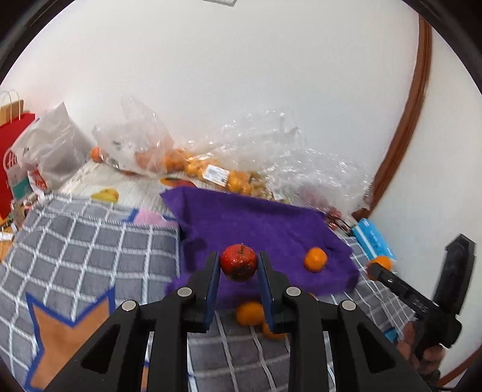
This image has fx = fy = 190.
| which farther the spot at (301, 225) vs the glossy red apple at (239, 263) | the spot at (301, 225) |
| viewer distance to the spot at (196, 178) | 43.0 cm |
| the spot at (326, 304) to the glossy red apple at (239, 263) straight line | 5.7 cm |
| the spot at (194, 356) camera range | 14.0 cm |
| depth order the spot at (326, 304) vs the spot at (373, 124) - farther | the spot at (373, 124) |
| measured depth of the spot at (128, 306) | 6.3 cm |
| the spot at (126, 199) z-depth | 28.2 cm |
